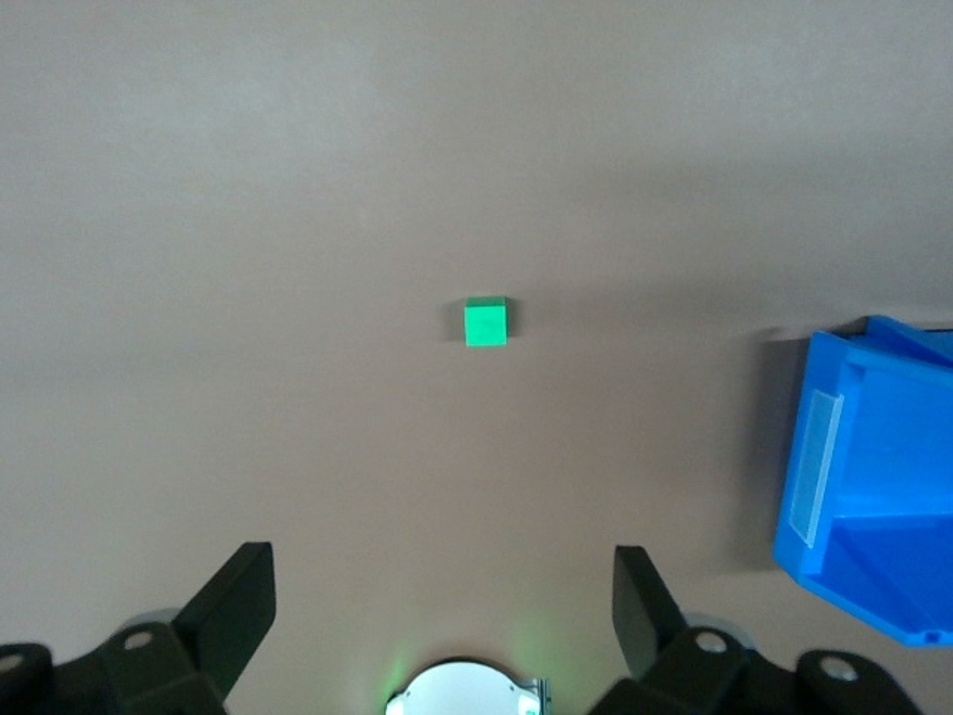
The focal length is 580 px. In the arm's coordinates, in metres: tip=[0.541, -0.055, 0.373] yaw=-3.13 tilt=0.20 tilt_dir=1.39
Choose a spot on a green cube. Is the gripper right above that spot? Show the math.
Green cube: pixel (484, 313)
Where the gripper would land: (484, 321)
Gap right in the picture ≈ 0.001 m
Gap up in the picture ≈ 0.007 m
Picture right, in the arm's axes = (cos(yaw), sin(yaw)) = (cos(-3.13), sin(-3.13)) = (-1.000, -0.012)
Picture up, in the arm's axes = (-sin(yaw), cos(yaw)) = (0.012, -1.000)
Move = gap right · picture right + gap up · picture up = 0.001 · (-1.000, -0.012) + 0.007 · (0.012, -1.000) = (-0.001, -0.007) m
Goal = tip + move = (0.541, -0.055) + (-0.001, -0.007) = (0.540, -0.062) m
Length of the move = √((-0.001)² + (-0.007)²) = 0.007 m
Lined up (within 0.02 m)? 0.007 < 0.02, so yes
